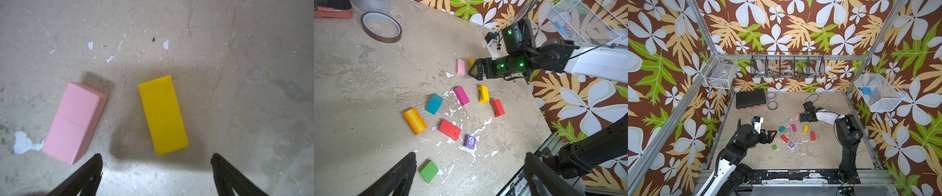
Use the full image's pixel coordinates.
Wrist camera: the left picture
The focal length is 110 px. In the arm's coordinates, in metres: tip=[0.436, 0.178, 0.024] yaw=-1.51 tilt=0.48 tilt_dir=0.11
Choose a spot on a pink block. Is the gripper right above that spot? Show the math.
Pink block: at (74, 121)
Going straight down, the gripper lands at: (155, 153)
Error right in the image ≈ -0.068 m
Error up in the image ≈ 0.031 m
Image right, in the arm's axes = (cos(yaw), sin(yaw)) = (cos(-1.51), sin(-1.51)) = (0.061, -0.998)
Image up, in the arm's axes = (-sin(yaw), cos(yaw)) = (0.998, 0.061)
Move = error right · image right + error up · image up = -0.068 · (0.061, -0.998) + 0.031 · (0.998, 0.061) = (0.027, 0.070) m
New position = tip + move = (0.436, 0.178) + (0.027, 0.070) = (0.463, 0.248) m
Distance to move = √(0.027² + 0.070²) = 0.075 m
Lined up (within 0.02 m)? 0.075 ≥ 0.02, so no
